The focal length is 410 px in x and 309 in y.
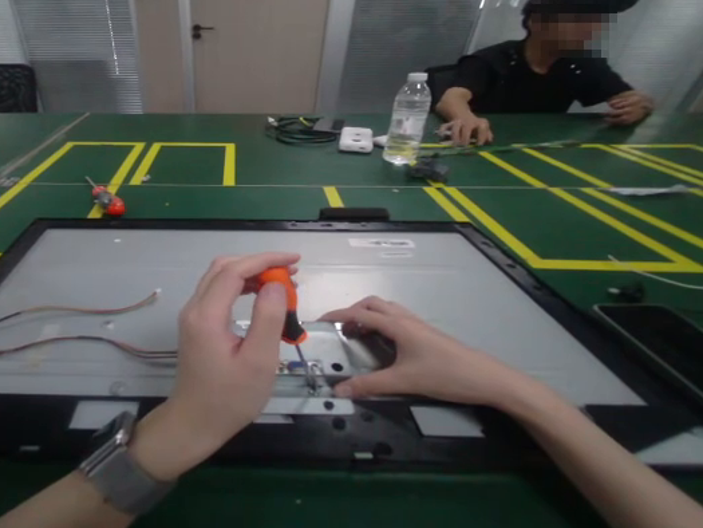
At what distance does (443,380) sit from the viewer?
14.36 inches

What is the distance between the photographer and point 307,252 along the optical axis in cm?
54.7

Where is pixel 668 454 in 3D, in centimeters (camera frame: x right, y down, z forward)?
(18.9, 15.2, 40.3)

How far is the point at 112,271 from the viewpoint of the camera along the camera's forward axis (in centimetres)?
43.4

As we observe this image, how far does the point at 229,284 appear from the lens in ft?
0.78

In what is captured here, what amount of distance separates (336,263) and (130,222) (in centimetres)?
29.4

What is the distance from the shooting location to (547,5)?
133.8 cm

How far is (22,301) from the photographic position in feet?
1.22

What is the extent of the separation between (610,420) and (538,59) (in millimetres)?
1576

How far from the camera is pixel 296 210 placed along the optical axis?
63.2 centimetres

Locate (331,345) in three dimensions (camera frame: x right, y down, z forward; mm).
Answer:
(-22, 88, 394)

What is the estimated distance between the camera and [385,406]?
14.55 inches

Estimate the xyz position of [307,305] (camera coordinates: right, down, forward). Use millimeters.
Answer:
(-48, 56, 458)

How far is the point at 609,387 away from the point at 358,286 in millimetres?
210

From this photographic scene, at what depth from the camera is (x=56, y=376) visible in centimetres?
32.3
